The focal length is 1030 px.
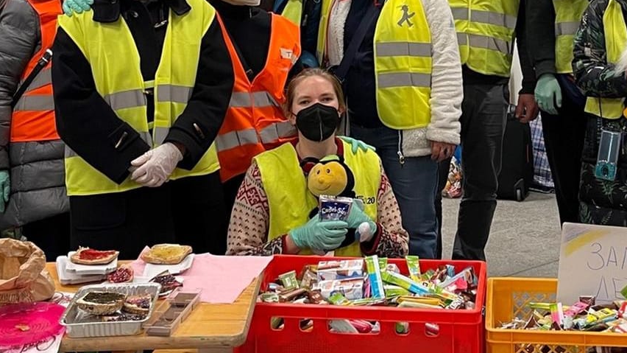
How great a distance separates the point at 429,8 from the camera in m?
3.65

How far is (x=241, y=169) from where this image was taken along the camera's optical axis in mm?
3424

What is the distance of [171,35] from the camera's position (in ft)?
9.69

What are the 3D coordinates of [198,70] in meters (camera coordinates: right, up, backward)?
(-0.33, 0.31, -3.00)

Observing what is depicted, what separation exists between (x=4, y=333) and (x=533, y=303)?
122cm

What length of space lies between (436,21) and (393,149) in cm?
49

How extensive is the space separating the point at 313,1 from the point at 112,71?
1069 millimetres

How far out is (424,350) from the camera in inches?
90.3

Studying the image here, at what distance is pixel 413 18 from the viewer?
11.8 feet

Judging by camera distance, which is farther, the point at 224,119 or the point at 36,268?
the point at 224,119

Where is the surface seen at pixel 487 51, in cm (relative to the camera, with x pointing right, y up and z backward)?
(70, 50, -408)

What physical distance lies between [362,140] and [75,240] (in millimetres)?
1198

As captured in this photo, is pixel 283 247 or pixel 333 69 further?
pixel 333 69

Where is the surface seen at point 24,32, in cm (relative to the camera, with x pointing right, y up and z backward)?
(-88, 44, -320)

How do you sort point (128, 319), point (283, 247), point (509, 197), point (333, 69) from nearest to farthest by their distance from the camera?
point (128, 319), point (283, 247), point (333, 69), point (509, 197)

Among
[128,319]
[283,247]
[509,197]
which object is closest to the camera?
[128,319]

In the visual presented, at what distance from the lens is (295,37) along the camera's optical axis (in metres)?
3.51

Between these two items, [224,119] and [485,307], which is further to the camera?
[224,119]

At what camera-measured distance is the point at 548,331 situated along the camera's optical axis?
2243mm

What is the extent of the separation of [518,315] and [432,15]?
147 cm

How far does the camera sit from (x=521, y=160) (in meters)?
6.65

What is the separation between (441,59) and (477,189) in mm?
823

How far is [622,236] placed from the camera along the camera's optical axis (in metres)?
2.38
